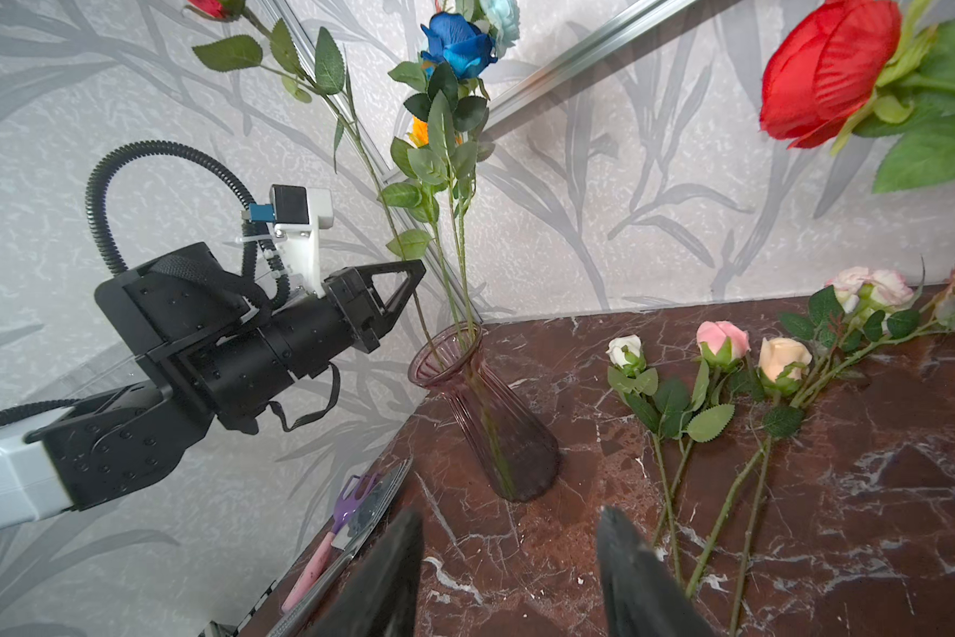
Input: If the camera were focused on the brown vase near (514,443), would switching to the thin green stem near (915,80) mean focusing farther away?
Output: No.
Input: Sliding the blue rose near (460,46) away from the thin green stem near (915,80)? Push it right or left, as the camera sees it?
Output: Left.
Input: Suppose the brown vase near (514,443) and the thin green stem near (915,80) traded spots. Would the brown vase near (514,443) then be nearer the camera than the thin green stem near (915,80)?
Output: Yes.
Input: Which side of the brown vase near (514,443), left or right from the camera's view, can a gripper come in from sideways with no risk of bumping the thin green stem near (915,80)?
Output: Left.
